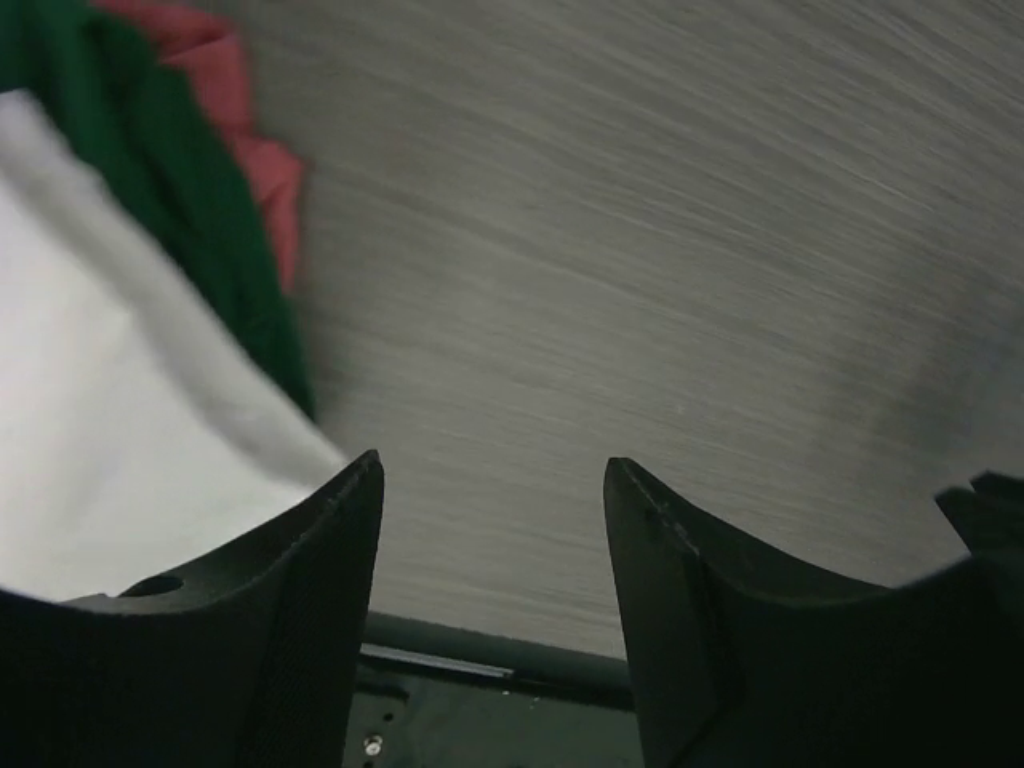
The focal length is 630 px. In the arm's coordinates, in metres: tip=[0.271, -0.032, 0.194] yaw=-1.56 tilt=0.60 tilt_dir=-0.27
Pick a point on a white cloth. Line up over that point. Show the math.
White cloth: at (151, 447)
Spot straight below the gripper: (433, 318)
Offset right in the picture ~ -0.103 m
Offset up in the picture ~ -0.019 m
Picture right, in the arm's axes = (cos(yaw), sin(yaw)) = (cos(-1.56), sin(-1.56)) = (0.011, -1.000)
Picture up, in the arm's axes = (-sin(yaw), cos(yaw)) = (1.000, 0.011)
Move = offset right * picture right + offset up * picture up = -0.103 * (0.011, -1.000) + (-0.019) * (1.000, 0.011) = (-0.020, 0.103) m
Goal = tip + move = (0.271, -0.032) + (-0.020, 0.103) = (0.251, 0.071) m
Length of the move = sqrt((-0.020)**2 + 0.103**2) = 0.105 m
Lined up to begin with (within 0.02 m)? 0.105 >= 0.02, so no
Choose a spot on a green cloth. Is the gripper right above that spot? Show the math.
Green cloth: at (130, 119)
Spot straight below the gripper: (433, 318)
Offset right in the picture ~ -0.108 m
Offset up in the picture ~ 0.085 m
Picture right, in the arm's axes = (cos(yaw), sin(yaw)) = (cos(-1.56), sin(-1.56)) = (0.011, -1.000)
Picture up, in the arm's axes = (-sin(yaw), cos(yaw)) = (1.000, 0.011)
Move = offset right * picture right + offset up * picture up = -0.108 * (0.011, -1.000) + 0.085 * (1.000, 0.011) = (0.084, 0.109) m
Goal = tip + move = (0.271, -0.032) + (0.084, 0.109) = (0.355, 0.077) m
Length of the move = sqrt(0.084**2 + 0.109**2) = 0.138 m
Lined up (within 0.02 m)? 0.138 >= 0.02, so no
